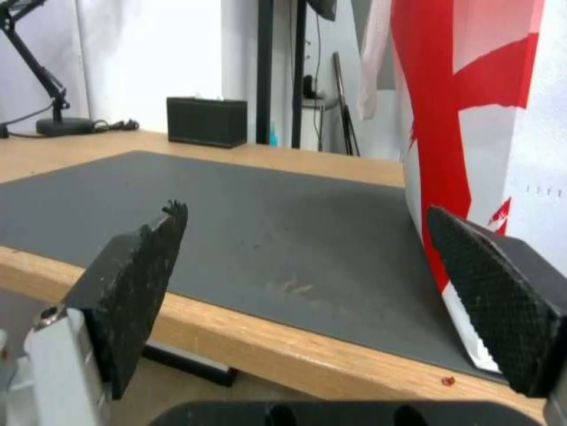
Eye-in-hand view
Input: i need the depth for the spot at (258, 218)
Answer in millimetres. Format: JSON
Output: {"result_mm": 417}
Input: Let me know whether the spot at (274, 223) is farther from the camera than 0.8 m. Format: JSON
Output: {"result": false}
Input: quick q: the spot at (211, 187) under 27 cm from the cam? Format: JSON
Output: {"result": false}
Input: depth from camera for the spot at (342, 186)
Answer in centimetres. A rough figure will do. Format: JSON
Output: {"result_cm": 56}
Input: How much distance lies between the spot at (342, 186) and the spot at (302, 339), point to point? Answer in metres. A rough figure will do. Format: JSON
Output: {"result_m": 0.36}
